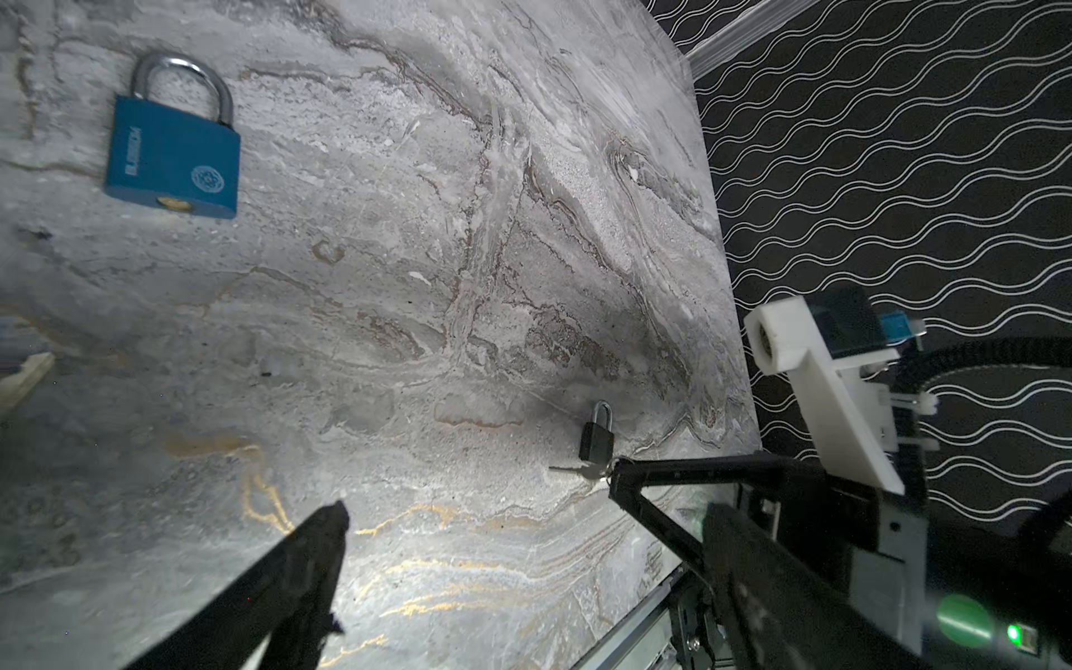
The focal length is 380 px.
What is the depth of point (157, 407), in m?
0.137
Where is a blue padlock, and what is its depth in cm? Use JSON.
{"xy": [173, 161], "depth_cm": 14.2}
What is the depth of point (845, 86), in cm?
58.1
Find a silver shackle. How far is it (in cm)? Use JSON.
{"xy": [154, 61], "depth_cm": 15.3}
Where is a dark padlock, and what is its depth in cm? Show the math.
Pixel: (597, 438)
Opposite edges: (594, 463), (603, 400)
Span in the image = sqrt((603 - 594)^2 + (463 - 400)^2) = 64 px
Actual span ≈ 5.3 cm
Depth = focal length * actual span / span in the image = 380 * 5.3 / 64 = 31.5 cm
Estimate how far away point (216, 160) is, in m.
0.152
